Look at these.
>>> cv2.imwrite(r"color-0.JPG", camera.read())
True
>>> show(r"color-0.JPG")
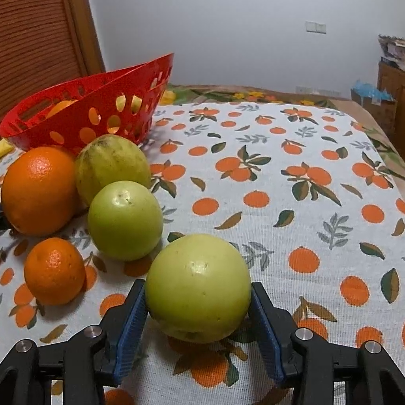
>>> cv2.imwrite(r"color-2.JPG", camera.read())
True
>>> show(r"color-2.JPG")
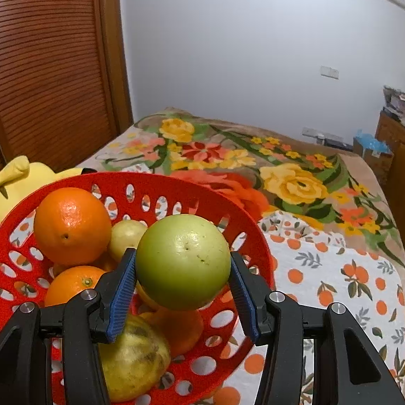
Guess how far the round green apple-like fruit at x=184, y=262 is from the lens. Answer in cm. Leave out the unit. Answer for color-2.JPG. 8.7
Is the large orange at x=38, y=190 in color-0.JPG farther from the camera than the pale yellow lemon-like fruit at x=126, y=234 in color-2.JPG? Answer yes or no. No.
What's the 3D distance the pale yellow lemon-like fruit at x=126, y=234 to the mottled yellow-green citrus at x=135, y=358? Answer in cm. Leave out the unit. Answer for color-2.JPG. 13.2
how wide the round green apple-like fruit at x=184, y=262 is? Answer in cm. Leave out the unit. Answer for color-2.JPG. 4.6
